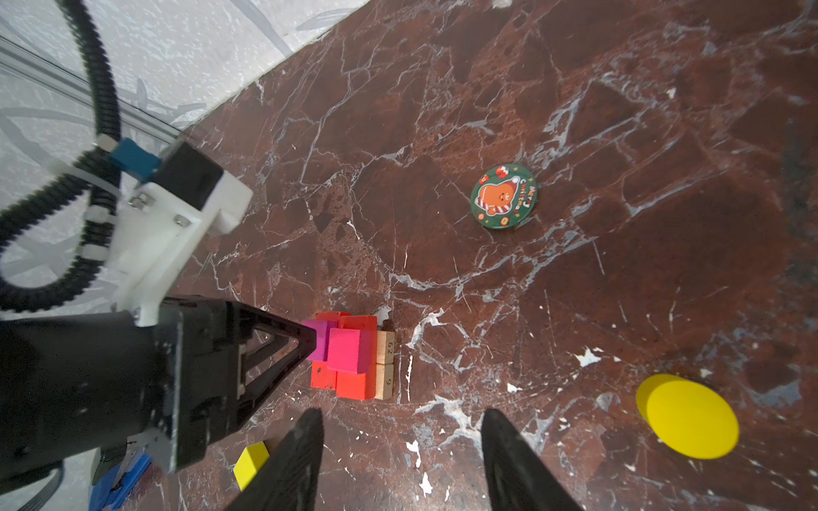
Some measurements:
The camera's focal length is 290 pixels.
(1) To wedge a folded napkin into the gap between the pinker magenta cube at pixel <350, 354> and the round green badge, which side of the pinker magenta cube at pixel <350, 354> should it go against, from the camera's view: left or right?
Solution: Right.
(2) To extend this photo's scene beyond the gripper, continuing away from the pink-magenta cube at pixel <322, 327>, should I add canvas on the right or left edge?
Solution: Right.
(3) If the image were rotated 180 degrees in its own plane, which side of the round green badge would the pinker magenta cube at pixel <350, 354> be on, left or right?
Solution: Right.
